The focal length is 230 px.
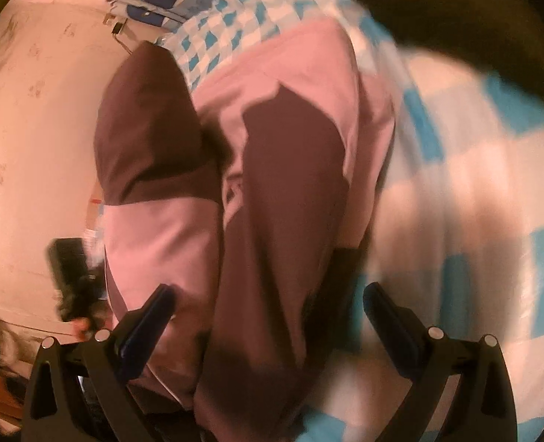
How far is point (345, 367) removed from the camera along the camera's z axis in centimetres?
12.2

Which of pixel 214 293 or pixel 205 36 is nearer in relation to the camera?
pixel 214 293

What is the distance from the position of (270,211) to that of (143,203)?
71mm

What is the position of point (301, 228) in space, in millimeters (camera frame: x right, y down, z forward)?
(13, 3, 95)

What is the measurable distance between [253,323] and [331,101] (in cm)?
11.7

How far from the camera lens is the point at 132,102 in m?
0.101

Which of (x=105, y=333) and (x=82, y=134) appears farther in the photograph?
(x=82, y=134)

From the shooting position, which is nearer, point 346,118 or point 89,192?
point 346,118

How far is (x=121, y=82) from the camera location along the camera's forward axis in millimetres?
98

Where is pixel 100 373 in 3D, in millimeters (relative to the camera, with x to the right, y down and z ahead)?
(-54, 49, 44)

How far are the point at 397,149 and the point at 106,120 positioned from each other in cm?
18.5

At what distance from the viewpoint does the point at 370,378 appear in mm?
108

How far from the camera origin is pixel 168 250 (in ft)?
0.363

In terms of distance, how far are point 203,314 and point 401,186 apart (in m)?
0.138

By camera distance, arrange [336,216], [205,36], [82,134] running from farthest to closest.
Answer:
[82,134], [205,36], [336,216]

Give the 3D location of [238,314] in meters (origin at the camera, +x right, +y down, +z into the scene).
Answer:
(-0.015, 0.042, 0.094)

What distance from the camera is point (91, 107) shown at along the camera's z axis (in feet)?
2.740

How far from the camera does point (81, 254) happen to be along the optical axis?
9.72 inches

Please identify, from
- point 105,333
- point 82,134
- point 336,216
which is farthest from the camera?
point 82,134

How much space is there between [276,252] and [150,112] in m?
0.104

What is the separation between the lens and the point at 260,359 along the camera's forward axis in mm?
84

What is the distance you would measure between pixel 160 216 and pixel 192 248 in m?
0.024

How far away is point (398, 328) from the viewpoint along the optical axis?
2.95 inches
